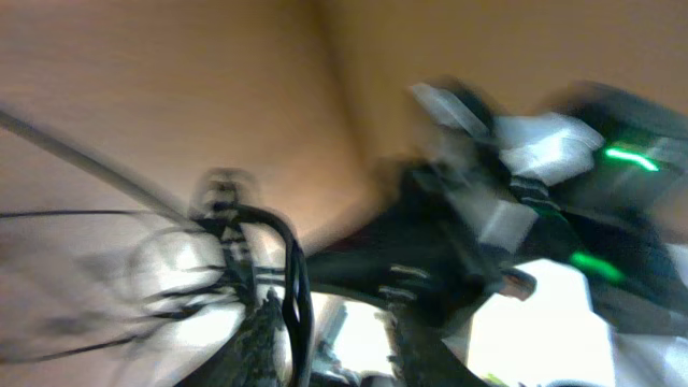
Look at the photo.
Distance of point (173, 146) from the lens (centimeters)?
40.2 centimeters

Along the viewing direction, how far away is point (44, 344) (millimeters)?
290 millimeters

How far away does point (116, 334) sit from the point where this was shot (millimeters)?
338 millimeters

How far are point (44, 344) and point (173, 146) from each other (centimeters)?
21.9 centimeters

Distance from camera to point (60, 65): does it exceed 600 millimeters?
nope

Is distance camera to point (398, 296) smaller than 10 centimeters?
nope

